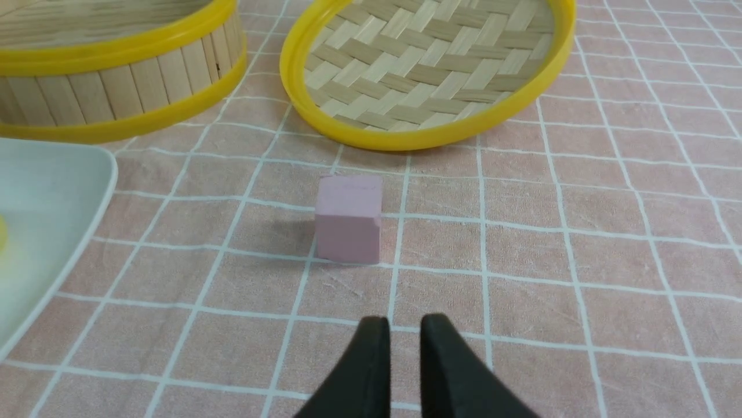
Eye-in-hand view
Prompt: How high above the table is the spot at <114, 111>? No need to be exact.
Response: 0.02 meters

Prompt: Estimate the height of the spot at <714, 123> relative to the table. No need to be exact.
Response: 0.00 meters

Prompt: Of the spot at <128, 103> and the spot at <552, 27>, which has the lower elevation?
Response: the spot at <128, 103>

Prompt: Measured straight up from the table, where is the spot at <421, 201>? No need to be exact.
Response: 0.00 meters

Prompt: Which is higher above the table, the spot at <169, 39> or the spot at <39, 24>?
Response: the spot at <169, 39>

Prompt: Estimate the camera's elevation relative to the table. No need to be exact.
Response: 0.22 meters

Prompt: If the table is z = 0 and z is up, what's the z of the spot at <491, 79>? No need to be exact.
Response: 0.03 meters

